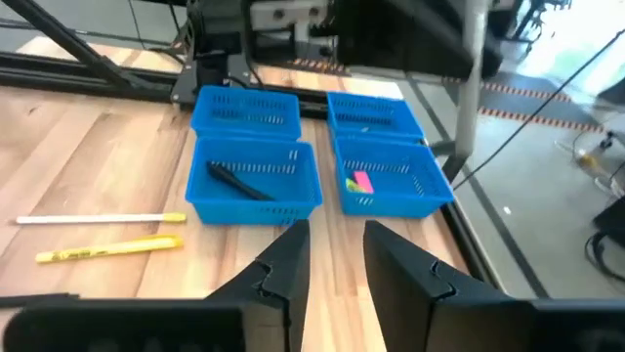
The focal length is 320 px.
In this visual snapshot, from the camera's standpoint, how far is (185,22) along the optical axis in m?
0.489

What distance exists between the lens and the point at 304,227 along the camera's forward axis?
0.322 feet

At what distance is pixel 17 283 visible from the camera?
30.1cm

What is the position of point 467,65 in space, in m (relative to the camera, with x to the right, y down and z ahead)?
(0.067, -0.048, 0.134)

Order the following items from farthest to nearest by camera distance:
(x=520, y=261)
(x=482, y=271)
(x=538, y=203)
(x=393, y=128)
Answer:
(x=538, y=203) > (x=520, y=261) > (x=393, y=128) > (x=482, y=271)

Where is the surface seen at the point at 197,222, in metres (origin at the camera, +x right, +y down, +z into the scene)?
(-0.137, 0.053, 0.385)

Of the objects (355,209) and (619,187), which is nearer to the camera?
(355,209)

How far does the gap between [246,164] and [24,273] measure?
0.860 ft

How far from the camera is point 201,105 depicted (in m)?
0.478

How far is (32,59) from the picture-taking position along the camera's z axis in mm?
530

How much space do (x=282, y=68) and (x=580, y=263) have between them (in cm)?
185.3

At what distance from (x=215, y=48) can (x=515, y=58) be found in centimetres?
437.8

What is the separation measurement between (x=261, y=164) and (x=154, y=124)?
0.192 metres

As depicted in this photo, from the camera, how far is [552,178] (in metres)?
2.133

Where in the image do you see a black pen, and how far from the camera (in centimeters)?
(234, 182), 41.8 centimeters

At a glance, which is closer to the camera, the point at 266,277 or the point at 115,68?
the point at 266,277

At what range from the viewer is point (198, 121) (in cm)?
45.9

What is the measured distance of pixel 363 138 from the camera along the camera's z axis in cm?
47.3
